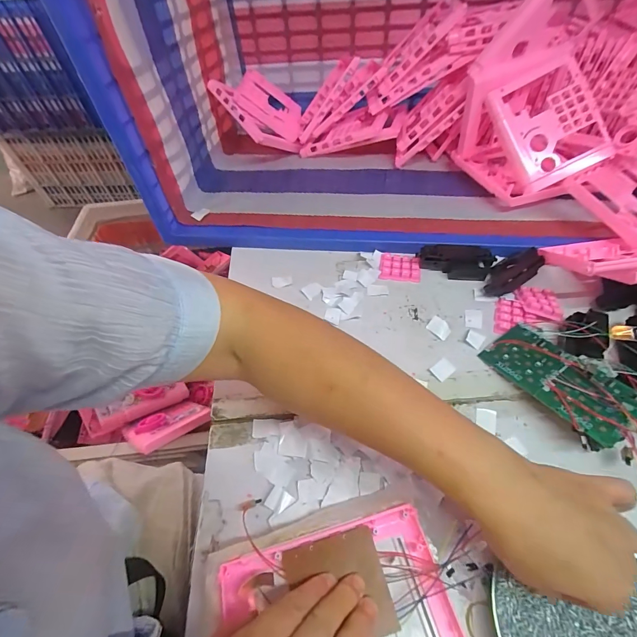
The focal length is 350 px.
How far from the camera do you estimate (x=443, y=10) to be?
61.3cm

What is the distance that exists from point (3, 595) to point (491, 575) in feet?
1.094

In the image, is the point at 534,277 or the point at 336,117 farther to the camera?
the point at 336,117

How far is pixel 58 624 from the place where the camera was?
205mm

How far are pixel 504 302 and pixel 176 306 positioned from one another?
40.7cm

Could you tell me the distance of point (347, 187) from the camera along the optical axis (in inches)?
24.18

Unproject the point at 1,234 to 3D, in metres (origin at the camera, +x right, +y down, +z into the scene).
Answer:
(-0.171, -0.046, 0.188)

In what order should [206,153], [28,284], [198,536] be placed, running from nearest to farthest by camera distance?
[28,284], [198,536], [206,153]

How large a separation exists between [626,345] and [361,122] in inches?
22.64

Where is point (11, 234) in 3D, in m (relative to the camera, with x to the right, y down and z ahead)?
(-0.167, -0.046, 0.189)

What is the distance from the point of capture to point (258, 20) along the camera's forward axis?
0.665 m

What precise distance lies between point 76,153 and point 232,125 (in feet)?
4.456

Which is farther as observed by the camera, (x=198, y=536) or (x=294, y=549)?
(x=198, y=536)

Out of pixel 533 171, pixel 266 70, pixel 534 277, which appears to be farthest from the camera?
pixel 266 70

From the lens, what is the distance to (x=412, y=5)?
0.626 metres

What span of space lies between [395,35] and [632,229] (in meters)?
0.543

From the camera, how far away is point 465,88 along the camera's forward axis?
21.04 inches

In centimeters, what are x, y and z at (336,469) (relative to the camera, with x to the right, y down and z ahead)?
(1.8, 15.2, 34.9)

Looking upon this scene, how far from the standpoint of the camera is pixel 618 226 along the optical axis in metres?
0.477

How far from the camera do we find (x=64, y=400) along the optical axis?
22.8 cm

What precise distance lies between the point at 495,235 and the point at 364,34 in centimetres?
47.4

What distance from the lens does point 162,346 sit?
22.1 cm

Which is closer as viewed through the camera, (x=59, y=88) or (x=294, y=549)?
(x=294, y=549)
